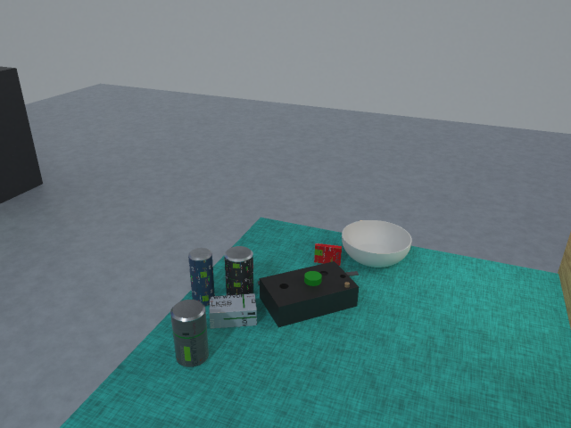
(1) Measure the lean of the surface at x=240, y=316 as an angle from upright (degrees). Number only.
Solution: 1
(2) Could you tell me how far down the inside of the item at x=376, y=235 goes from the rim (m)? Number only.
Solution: 0.060
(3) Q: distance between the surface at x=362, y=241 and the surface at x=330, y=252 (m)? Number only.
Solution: 0.149
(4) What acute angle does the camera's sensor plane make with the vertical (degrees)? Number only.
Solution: 27
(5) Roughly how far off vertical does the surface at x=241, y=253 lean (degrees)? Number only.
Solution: 89
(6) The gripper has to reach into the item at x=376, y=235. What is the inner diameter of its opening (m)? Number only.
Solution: 0.181
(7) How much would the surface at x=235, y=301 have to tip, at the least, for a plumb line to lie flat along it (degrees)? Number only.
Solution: 90
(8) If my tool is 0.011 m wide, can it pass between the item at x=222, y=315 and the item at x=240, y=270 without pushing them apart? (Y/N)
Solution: Y
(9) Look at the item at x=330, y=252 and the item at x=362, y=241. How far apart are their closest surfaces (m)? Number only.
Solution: 0.010
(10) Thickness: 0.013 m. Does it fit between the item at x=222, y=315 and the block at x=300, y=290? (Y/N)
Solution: Y
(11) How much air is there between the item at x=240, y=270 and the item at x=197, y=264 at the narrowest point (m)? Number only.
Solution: 0.027
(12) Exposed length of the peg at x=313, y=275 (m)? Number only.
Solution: 0.015
